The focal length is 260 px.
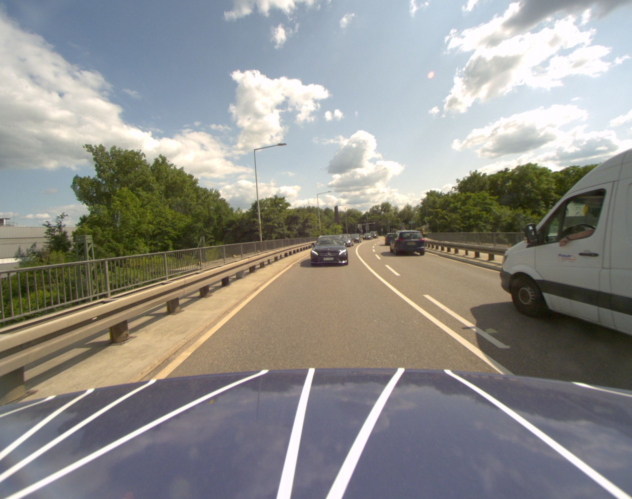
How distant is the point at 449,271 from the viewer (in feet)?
36.4

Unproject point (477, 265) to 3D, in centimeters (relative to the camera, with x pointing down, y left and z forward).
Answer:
(70, -722, 1198)

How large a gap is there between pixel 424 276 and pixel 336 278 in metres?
3.29

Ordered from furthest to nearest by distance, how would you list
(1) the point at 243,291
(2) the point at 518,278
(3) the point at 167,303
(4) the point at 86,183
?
(4) the point at 86,183
(1) the point at 243,291
(2) the point at 518,278
(3) the point at 167,303

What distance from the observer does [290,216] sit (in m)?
44.3

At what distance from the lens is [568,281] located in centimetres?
385

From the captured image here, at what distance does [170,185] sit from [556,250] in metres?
76.8

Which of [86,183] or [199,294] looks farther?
[86,183]

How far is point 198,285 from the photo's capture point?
543 cm

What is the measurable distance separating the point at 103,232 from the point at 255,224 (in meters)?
21.8

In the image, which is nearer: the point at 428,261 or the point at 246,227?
the point at 428,261

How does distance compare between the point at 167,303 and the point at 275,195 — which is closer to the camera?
the point at 167,303

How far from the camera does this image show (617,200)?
3.23 meters

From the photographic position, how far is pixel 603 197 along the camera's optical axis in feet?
11.1

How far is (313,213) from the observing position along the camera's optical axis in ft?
152

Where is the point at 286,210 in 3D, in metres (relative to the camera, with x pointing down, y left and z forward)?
(-6.41, 4.88, 43.39)

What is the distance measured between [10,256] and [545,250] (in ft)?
373

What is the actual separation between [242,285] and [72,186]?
7467 cm

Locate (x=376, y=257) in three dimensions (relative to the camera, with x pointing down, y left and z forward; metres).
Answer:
(0.49, -3.90, 17.37)

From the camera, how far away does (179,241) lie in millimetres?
49408

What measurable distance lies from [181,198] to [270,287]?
65.7m

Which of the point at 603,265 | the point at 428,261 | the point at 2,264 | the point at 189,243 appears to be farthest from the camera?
the point at 2,264

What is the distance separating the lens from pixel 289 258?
660 inches
